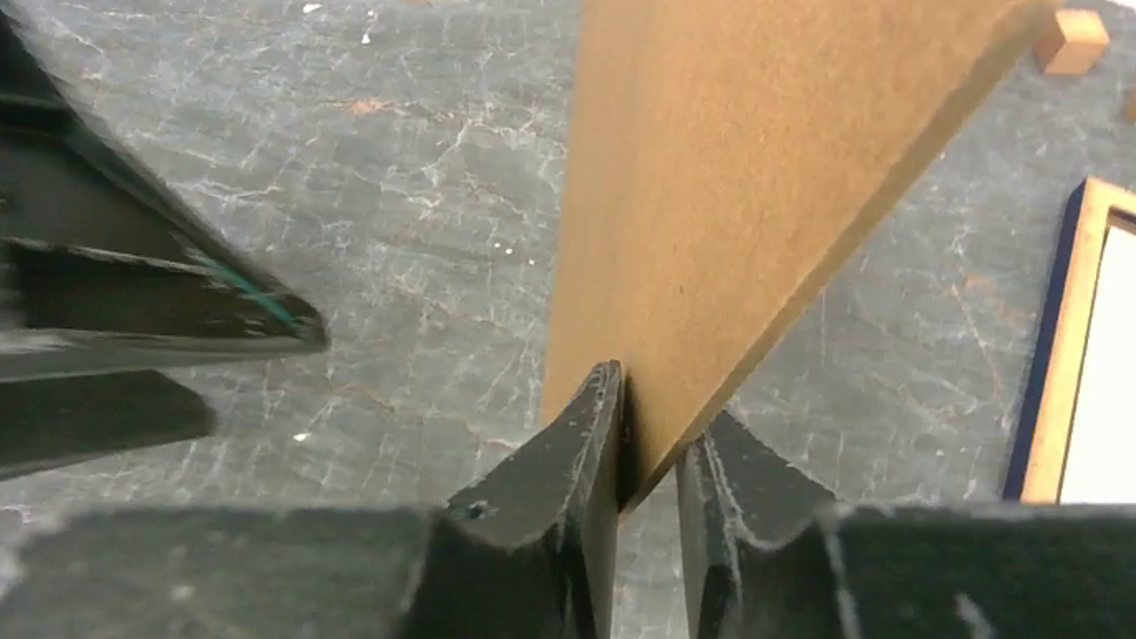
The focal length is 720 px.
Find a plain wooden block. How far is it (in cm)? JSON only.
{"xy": [1072, 43], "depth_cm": 45.7}
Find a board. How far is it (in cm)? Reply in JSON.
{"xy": [808, 24], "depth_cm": 7.3}
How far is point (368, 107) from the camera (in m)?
0.417
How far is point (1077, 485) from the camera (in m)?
0.337
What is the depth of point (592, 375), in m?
0.131
